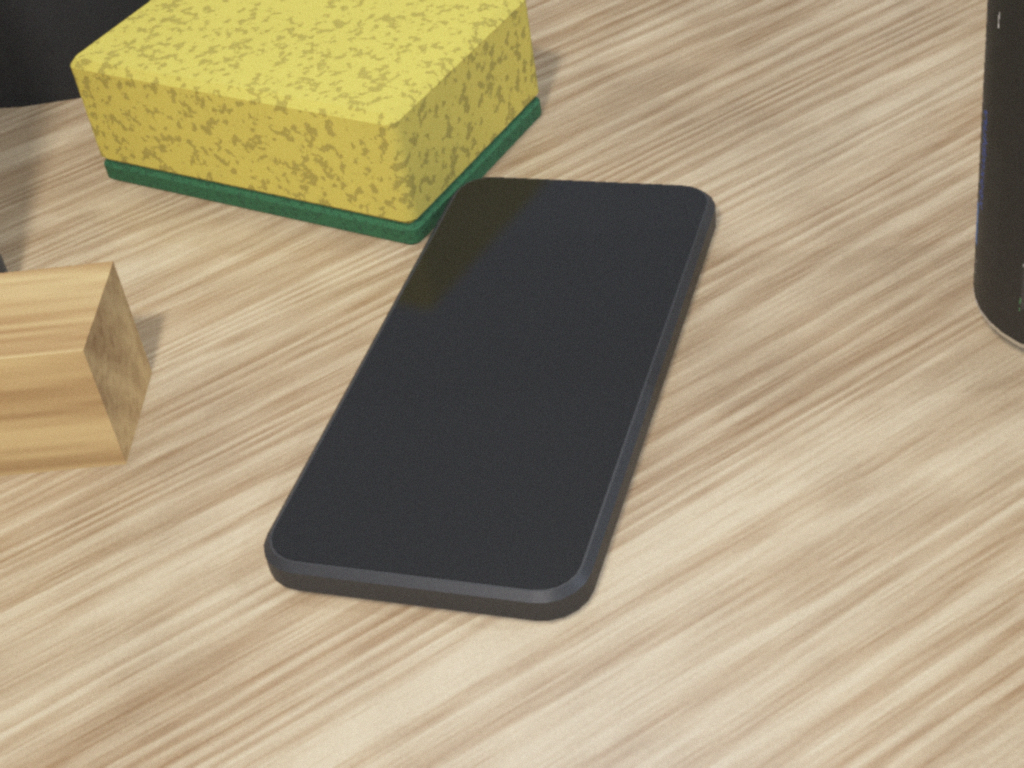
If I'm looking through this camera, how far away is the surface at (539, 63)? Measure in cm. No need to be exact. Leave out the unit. 49
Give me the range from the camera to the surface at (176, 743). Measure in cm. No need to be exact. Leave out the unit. 31
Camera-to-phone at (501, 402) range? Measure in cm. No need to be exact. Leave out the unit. 36
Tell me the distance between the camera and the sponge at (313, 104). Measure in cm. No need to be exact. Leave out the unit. 41
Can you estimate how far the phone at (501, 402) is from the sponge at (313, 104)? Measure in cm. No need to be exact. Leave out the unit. 10
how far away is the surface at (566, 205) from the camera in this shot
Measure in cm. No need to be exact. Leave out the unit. 41
